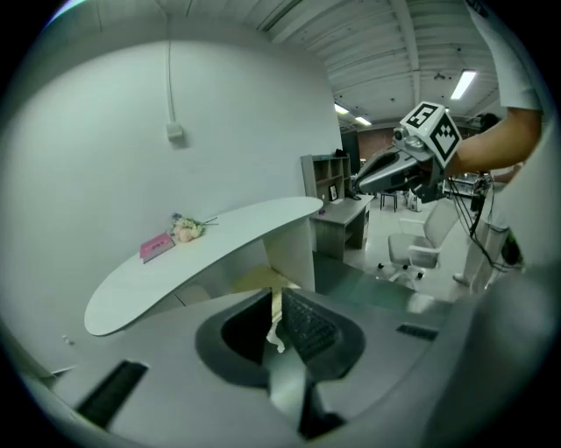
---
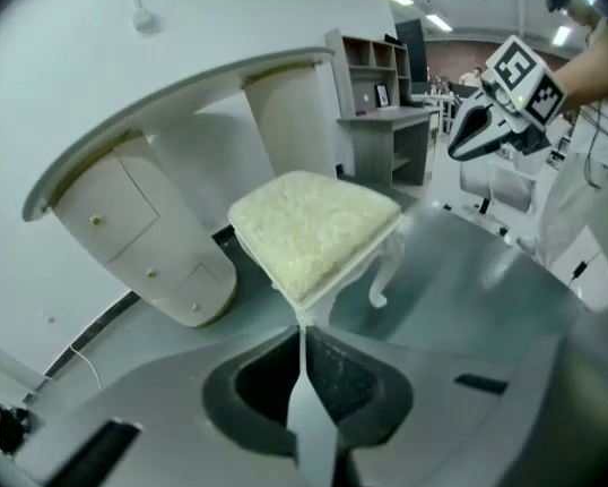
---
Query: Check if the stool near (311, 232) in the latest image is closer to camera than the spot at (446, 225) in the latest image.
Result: yes
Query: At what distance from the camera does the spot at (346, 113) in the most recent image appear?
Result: It's about 103.9 cm away.
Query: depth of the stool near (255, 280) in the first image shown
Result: The camera is 75.4 cm from the stool near (255, 280) in the first image shown.
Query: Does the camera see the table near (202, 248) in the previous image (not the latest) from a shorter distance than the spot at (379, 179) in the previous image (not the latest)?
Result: no
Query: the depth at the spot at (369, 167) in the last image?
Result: I'd estimate 116.1 cm.
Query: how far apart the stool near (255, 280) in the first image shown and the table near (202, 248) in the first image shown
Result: The distance is about 41.9 cm.
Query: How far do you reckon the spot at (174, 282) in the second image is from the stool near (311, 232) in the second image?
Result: Estimated: 50.4 cm.
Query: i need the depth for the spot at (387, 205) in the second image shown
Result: The spot at (387, 205) in the second image shown sits about 30.0 cm away.
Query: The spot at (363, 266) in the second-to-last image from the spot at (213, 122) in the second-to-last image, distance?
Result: They're about 201.8 cm apart.
